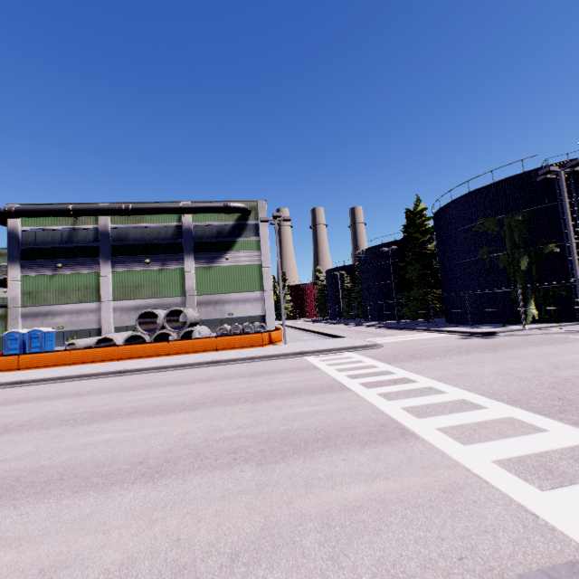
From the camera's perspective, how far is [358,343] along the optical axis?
63.2ft

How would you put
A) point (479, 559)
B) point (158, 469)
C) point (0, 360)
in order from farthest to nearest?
point (0, 360) > point (158, 469) > point (479, 559)

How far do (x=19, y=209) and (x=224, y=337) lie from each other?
23567mm

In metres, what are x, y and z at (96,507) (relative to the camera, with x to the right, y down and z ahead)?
(-2.89, 3.26, 4.34)

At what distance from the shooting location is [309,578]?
9.52 ft

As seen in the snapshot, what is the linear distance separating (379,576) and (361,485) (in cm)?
150

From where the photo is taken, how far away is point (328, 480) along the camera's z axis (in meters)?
4.53

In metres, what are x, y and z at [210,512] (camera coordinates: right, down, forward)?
(-1.10, 3.09, 4.01)

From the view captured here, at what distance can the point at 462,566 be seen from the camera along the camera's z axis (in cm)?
289

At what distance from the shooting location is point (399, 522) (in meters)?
3.55

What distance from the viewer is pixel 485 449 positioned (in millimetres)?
5094

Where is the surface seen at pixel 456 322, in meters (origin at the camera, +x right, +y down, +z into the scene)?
(16.92, 3.35, 29.34)

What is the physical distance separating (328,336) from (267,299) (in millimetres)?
7551

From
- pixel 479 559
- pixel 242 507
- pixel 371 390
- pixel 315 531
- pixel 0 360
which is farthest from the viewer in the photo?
pixel 0 360

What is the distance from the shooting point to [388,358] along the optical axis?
14.4 metres

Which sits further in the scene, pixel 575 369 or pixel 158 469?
pixel 575 369

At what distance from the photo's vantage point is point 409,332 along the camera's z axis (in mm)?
26344

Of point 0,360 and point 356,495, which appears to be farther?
point 0,360

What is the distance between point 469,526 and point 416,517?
22.3 inches

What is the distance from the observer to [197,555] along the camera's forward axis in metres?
3.29

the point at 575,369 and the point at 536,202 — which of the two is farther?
the point at 536,202

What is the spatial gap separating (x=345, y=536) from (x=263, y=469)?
1982mm

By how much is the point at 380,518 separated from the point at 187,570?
2300 mm
